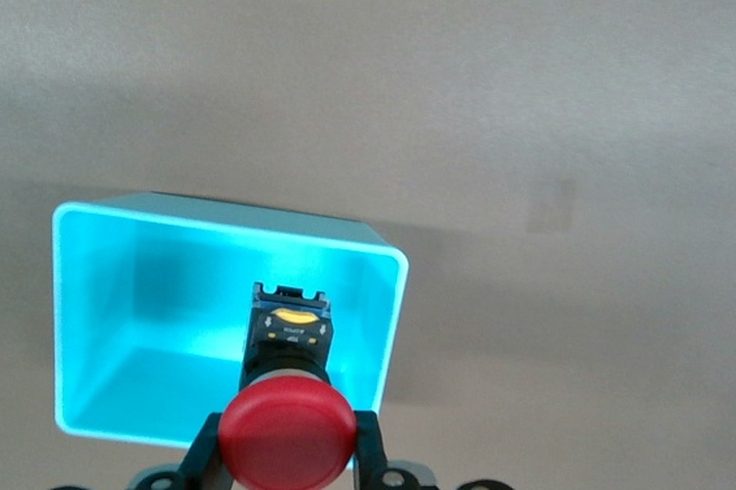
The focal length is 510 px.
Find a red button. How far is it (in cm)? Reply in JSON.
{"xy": [289, 426], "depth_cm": 13.6}
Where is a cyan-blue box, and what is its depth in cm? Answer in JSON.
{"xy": [156, 270], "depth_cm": 27.8}
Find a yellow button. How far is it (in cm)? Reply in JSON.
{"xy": [291, 316], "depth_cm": 16.8}
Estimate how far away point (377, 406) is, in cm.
22.5
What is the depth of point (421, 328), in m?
0.29
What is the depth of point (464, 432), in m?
0.31
